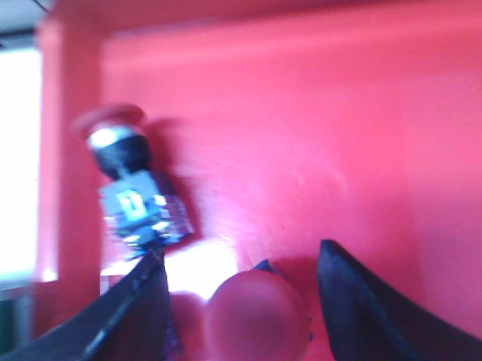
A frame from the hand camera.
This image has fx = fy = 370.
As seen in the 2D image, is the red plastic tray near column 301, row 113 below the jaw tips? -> No.
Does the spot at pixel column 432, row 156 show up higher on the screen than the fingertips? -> Yes.
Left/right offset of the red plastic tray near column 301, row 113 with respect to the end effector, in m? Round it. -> 0.03 meters right.
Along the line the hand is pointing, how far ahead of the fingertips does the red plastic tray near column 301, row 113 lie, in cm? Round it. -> 12 centimeters from the fingertips.
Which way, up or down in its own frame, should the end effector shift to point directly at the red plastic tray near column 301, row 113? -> Go up.
